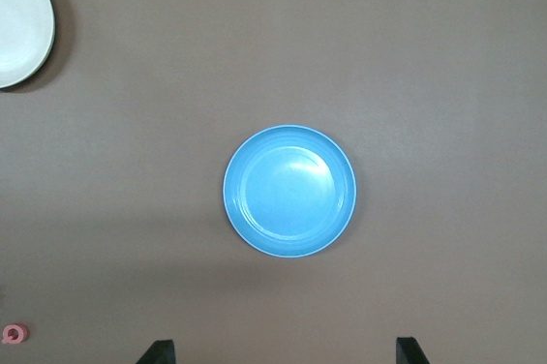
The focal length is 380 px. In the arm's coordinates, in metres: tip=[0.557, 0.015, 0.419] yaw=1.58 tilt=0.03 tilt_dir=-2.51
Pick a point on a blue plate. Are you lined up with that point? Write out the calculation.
Blue plate: pixel (288, 191)
Going straight down, the gripper lands at: (307, 221)
Gap right in the picture ≈ -0.029 m
Gap up in the picture ≈ 0.047 m
Picture right, in the arm's axes = (cos(yaw), sin(yaw)) = (cos(1.58), sin(1.58)) = (-0.009, 1.000)
Picture up, in the arm's axes = (-sin(yaw), cos(yaw)) = (-1.000, -0.009)
Move = gap right * picture right + gap up * picture up = -0.029 * (-0.009, 1.000) + 0.047 * (-1.000, -0.009) = (-0.047, -0.029) m
Target = tip + move = (0.557, 0.015) + (-0.047, -0.029) = (0.510, -0.014) m
Length of the move = sqrt((-0.047)^2 + (-0.029)^2) = 0.055 m
Lined up (within 0.02 m)? 0.055 >= 0.02, so no
